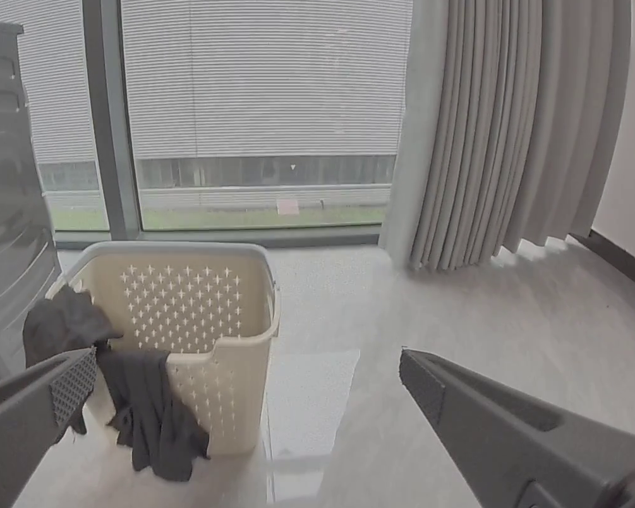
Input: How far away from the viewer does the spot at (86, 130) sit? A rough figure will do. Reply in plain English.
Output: Close to 912 mm.
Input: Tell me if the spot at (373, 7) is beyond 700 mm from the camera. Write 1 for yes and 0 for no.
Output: 1
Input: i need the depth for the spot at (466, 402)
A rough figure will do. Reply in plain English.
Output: The depth is 85 mm.
